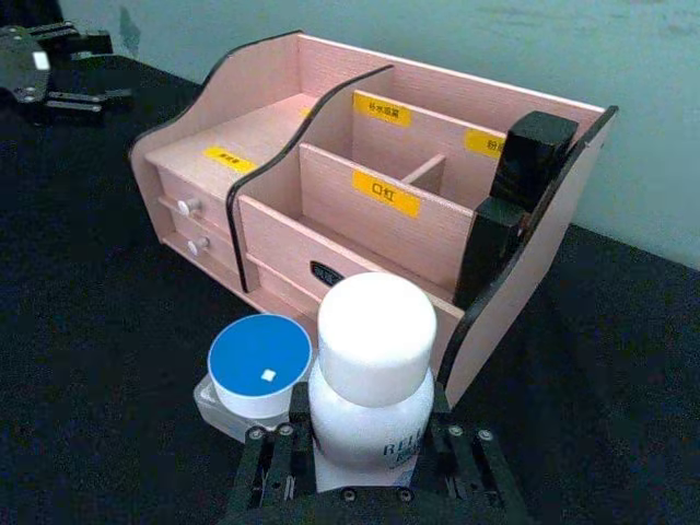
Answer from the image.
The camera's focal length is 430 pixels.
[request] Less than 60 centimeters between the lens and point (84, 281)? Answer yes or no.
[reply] Yes
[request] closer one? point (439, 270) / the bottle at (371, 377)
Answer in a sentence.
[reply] Of point (439, 270) and the bottle at (371, 377), the lower depth value goes to the bottle at (371, 377).
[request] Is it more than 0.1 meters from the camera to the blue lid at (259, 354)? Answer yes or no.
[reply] Yes
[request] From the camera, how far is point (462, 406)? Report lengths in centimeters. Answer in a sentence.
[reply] The camera sees point (462, 406) at a depth of 26.3 centimeters.
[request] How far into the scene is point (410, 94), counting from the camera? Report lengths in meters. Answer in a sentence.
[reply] In this image, the depth of point (410, 94) is roughly 0.346 meters.
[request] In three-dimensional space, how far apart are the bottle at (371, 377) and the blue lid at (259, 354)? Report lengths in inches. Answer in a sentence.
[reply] The segment joining the bottle at (371, 377) and the blue lid at (259, 354) has a length of 4.6 inches.
